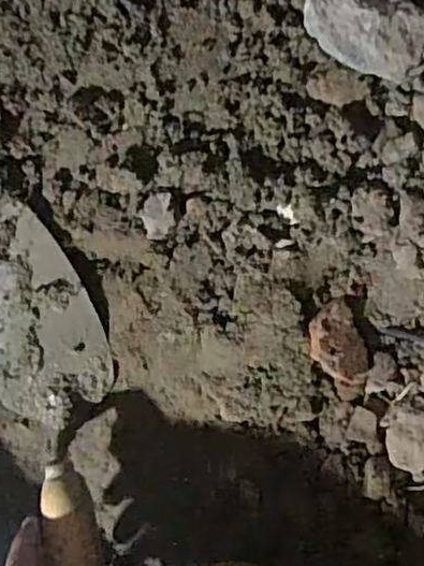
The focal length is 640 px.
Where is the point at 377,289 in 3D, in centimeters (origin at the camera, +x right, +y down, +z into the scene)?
(11.4, 0.4, 44.5)

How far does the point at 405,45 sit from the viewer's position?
16.04 inches

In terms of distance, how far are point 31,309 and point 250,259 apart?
0.162 metres

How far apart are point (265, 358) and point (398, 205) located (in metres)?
0.137

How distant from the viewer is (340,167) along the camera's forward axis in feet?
1.414

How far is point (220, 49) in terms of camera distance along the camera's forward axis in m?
0.433

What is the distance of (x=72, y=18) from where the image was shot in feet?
1.429

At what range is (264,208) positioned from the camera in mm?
441

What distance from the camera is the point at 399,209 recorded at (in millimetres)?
435

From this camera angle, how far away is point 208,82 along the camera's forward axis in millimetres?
437

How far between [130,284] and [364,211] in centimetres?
17.1

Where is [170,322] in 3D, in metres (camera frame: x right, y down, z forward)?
(-0.030, 0.028, 0.461)

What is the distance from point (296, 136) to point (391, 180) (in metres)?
0.070

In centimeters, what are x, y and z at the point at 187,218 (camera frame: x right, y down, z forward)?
(-1.7, -4.5, 45.1)

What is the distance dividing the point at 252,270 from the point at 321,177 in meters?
0.078

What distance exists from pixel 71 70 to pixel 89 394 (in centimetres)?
23.1

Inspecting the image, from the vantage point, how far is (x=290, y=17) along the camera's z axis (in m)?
0.426

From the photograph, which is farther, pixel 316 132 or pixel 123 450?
pixel 123 450

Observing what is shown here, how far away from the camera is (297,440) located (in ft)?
1.491
